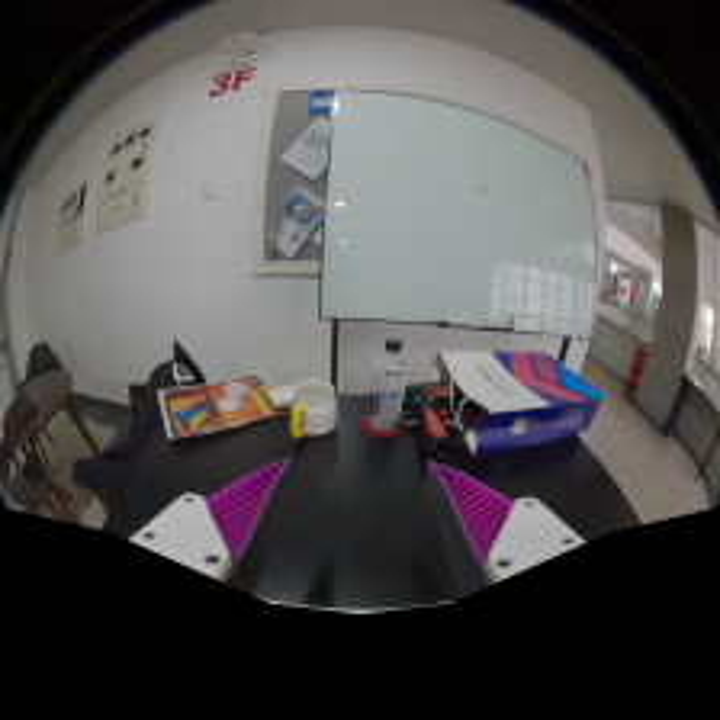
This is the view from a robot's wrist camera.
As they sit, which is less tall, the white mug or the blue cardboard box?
white mug
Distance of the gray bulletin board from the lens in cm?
99.2
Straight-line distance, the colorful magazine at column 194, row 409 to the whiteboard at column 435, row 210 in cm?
91.2
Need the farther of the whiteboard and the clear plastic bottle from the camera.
whiteboard
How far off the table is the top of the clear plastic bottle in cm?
17.9
